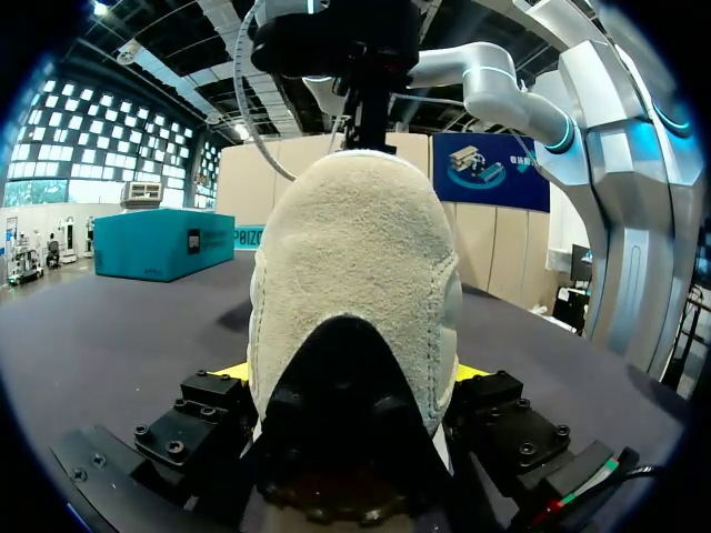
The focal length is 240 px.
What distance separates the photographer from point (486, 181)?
5.217 feet

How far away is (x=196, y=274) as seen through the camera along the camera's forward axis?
1.392ft

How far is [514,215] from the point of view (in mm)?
2033

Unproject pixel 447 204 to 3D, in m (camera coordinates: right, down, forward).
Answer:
(0.838, -0.601, 1.925)

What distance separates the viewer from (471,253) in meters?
2.178

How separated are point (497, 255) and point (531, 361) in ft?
7.976

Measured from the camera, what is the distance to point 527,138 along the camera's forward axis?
1269 mm

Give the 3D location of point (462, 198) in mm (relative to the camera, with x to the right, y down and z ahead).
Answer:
(900, -608, 1720)

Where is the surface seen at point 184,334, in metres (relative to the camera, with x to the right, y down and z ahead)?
(-0.164, 0.061, 0.180)

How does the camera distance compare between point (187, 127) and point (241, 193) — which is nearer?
point (241, 193)

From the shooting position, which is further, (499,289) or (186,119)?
(186,119)

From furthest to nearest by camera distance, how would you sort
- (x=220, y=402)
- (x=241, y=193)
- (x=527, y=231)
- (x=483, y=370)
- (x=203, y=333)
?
(x=241, y=193) > (x=527, y=231) > (x=203, y=333) > (x=483, y=370) > (x=220, y=402)

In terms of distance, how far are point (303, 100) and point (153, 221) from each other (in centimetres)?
621.2

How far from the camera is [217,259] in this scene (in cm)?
56.8

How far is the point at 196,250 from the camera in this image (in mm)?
447

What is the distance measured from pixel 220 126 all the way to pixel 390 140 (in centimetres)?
607.7

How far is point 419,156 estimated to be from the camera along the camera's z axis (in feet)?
6.395

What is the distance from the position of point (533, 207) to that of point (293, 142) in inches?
94.08

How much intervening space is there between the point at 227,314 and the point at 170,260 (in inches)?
9.36

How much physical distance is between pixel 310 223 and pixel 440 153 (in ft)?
6.934

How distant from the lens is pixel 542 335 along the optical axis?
0.216 meters

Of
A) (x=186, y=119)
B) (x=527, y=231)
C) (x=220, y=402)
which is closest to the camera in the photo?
(x=220, y=402)

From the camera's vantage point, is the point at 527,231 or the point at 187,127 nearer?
the point at 527,231
